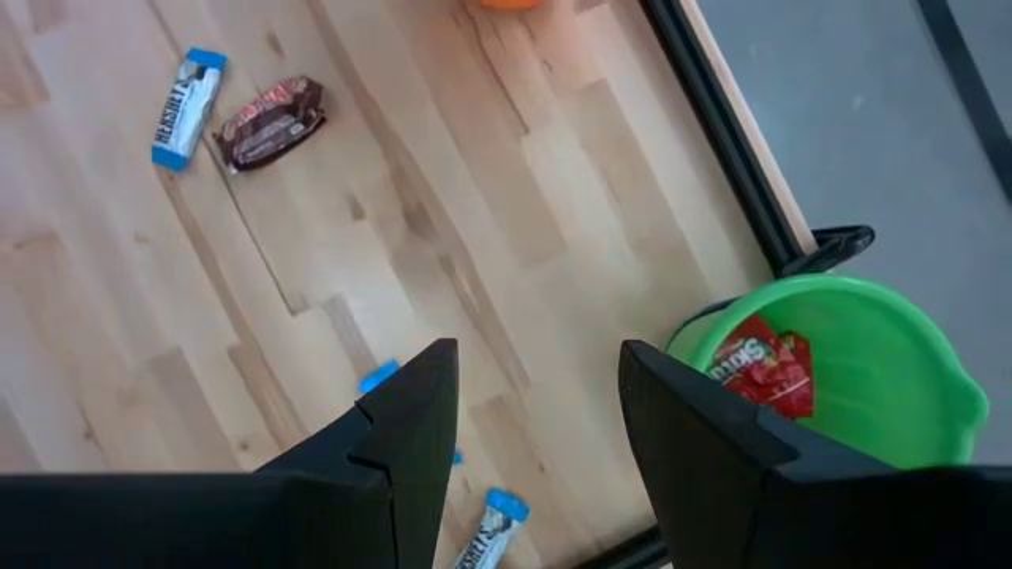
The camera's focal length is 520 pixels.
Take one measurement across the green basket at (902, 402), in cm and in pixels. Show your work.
Physical span ≈ 14.9 cm
Opposite edges: (734, 300), (983, 425)
Span in pixels = √((983 − 734)² + (425 − 300)²) = 279 px
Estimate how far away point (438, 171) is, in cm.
40.5
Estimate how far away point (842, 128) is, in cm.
127.1
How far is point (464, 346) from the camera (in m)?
0.405
